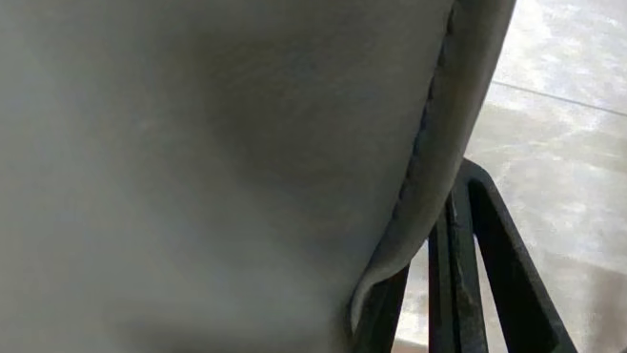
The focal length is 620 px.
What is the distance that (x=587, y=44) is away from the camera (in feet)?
4.32

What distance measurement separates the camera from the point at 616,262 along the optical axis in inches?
37.20

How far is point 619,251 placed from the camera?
0.96m

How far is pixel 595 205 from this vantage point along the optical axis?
1020 mm

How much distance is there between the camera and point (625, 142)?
3.695 ft

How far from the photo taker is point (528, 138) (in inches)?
43.66

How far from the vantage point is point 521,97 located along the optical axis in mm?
1183
